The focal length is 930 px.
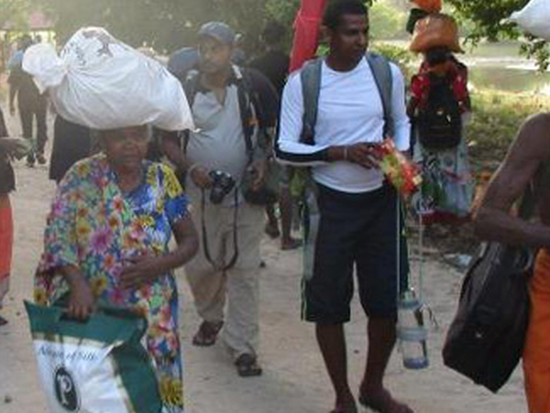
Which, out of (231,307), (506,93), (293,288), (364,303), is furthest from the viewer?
(506,93)

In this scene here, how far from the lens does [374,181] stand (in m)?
4.59

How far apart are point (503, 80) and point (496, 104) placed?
17.3 metres

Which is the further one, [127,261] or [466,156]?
[466,156]

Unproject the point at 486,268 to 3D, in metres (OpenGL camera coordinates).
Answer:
(0.73, -0.21, -3.37)

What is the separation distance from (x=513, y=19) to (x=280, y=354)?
3.26 metres

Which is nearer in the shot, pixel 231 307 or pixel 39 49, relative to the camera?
pixel 39 49

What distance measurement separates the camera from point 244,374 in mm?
5545

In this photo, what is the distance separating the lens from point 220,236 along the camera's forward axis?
5611 millimetres

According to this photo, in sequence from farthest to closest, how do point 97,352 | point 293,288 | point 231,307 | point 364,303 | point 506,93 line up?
point 506,93 → point 293,288 → point 231,307 → point 364,303 → point 97,352

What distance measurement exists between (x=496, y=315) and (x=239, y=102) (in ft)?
8.44

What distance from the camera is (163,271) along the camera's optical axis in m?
3.46

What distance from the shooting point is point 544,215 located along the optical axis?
3.34m

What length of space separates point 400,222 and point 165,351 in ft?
5.44

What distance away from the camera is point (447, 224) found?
29.6ft

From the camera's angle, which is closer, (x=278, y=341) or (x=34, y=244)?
(x=278, y=341)

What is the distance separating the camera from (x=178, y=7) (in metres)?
23.5

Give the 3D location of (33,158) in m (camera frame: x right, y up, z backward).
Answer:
(-3.40, 0.68, -12.85)

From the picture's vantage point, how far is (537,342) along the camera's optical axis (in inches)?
129

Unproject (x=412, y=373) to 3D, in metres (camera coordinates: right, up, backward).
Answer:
(0.80, -0.98, -5.66)

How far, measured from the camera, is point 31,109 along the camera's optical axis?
13.7 metres

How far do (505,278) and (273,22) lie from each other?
5209mm

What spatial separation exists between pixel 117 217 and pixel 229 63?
7.19 feet
